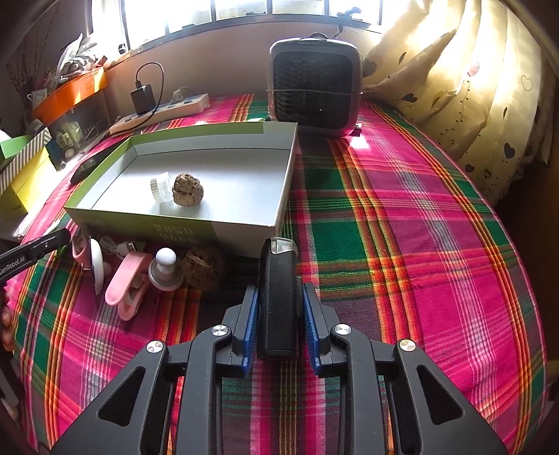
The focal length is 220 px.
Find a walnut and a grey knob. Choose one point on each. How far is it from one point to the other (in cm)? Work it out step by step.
Walnut: at (187, 190), depth ≈ 16.2 cm
Grey knob: at (165, 269), depth ≈ 11.9 cm
Gap across the image ≈ 5.8 cm
Depth gap = 16.2 - 11.9 = 4.3 cm
Distance = √(gap across the image² + depth gap²) = √(5.8² + 4.3²) = 7.2 cm
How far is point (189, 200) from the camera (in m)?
0.17
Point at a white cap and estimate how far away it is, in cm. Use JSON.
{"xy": [161, 187], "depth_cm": 16.8}
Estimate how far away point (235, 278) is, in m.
0.14
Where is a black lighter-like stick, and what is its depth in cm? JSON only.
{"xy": [278, 298], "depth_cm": 10.2}
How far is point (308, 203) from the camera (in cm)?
18.0
